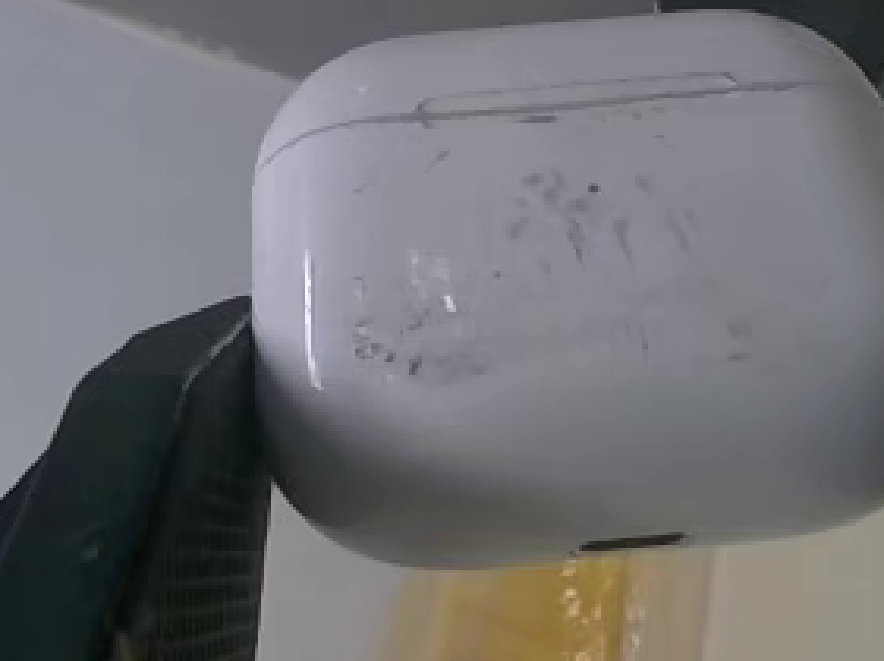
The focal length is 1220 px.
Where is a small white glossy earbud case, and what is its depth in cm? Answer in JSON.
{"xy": [602, 288], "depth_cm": 8.8}
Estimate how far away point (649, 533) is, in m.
0.089
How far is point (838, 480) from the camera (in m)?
0.087
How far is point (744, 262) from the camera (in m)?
0.089
